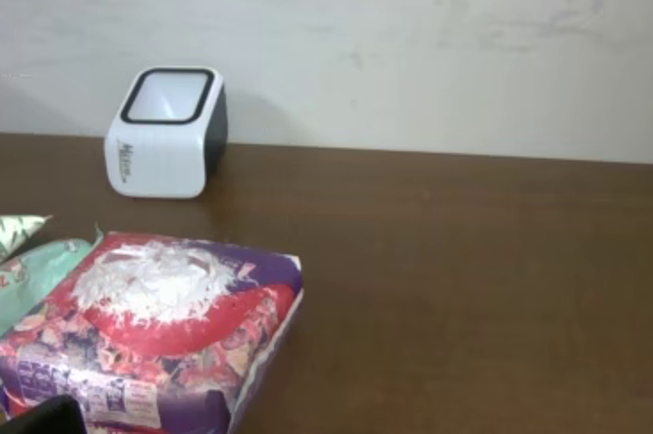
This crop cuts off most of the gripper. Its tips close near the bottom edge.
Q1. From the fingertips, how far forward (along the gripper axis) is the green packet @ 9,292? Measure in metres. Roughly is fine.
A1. The green packet @ 9,292 is 0.21 m ahead.

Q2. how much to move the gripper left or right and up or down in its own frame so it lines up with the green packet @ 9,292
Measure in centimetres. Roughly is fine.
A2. Move the gripper 21 cm left and 11 cm down.

